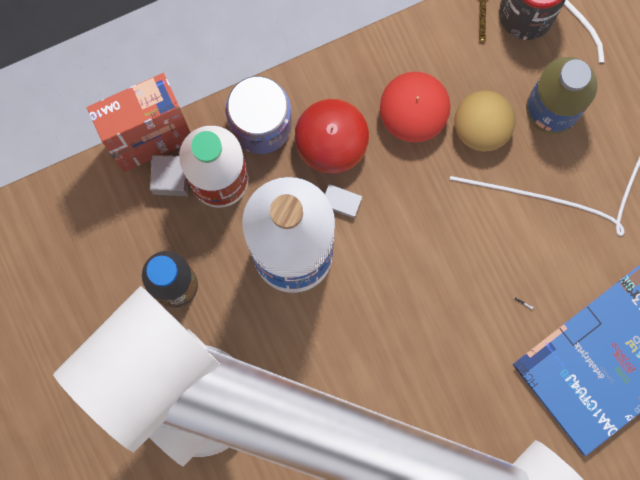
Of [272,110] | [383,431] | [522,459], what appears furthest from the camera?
[272,110]

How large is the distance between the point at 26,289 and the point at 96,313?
0.269 feet

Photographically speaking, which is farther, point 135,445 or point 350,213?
point 350,213

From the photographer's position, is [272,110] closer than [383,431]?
No

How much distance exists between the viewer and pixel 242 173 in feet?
5.206

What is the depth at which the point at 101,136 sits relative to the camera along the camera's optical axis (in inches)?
59.40

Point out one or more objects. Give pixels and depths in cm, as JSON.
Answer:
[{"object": "box", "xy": [140, 122], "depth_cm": 151.1}]

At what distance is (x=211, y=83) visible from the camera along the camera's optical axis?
2.451 metres

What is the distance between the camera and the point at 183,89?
2.450m

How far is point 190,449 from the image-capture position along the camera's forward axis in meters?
1.454

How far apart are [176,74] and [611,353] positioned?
1.059 m

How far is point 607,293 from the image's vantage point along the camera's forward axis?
5.403 ft

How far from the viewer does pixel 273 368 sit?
1.651 metres

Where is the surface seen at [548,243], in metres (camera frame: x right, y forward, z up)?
(0.253, 1.669, -0.004)

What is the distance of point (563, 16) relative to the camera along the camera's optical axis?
1703 millimetres

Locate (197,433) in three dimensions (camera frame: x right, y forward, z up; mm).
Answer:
(-100, 1236, -159)

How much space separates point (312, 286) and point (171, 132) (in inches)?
8.99

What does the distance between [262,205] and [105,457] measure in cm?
39.8
